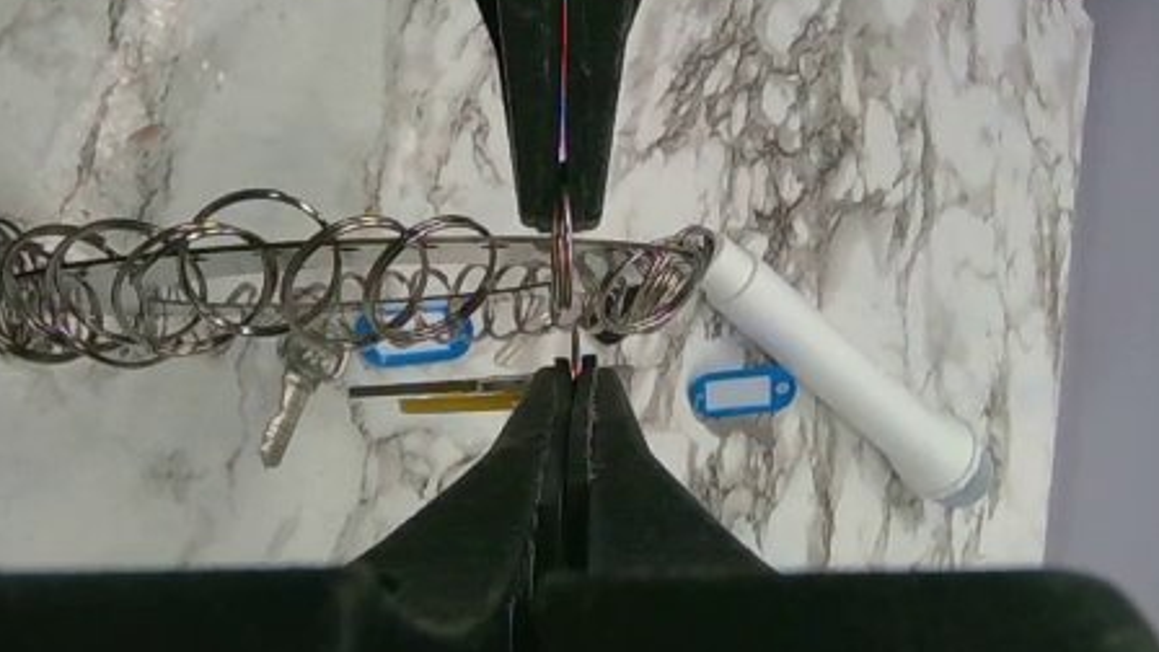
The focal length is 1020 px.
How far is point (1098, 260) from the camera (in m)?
0.76
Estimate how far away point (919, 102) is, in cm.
63.5
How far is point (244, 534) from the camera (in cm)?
32.4
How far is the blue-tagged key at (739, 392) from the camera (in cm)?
46.5
